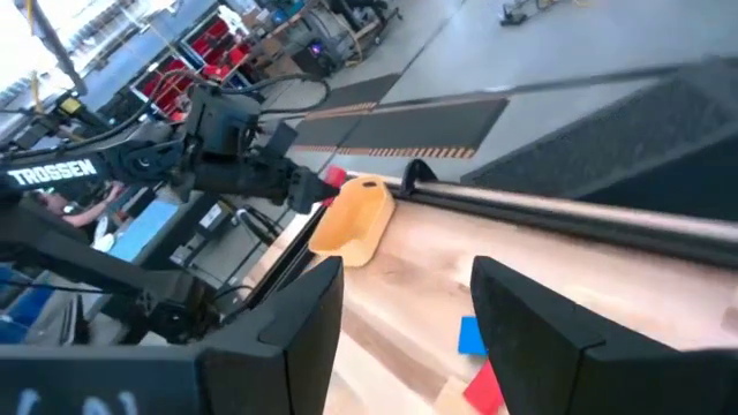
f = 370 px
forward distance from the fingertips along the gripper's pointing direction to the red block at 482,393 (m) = 0.16
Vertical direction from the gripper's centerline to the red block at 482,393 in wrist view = down
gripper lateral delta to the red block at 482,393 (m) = 0.09 right
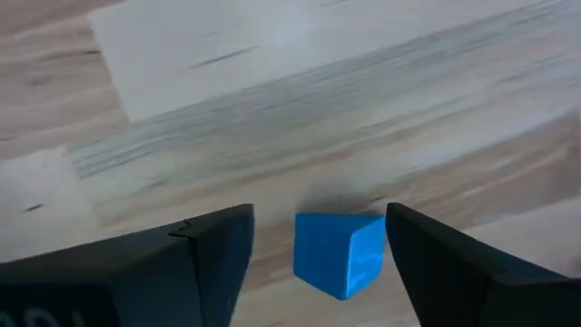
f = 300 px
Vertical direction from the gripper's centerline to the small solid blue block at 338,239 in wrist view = down
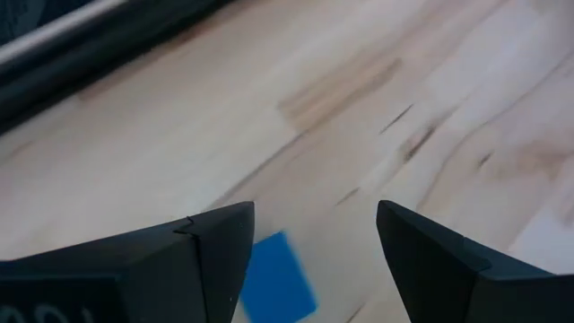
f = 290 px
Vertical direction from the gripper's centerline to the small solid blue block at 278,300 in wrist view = down
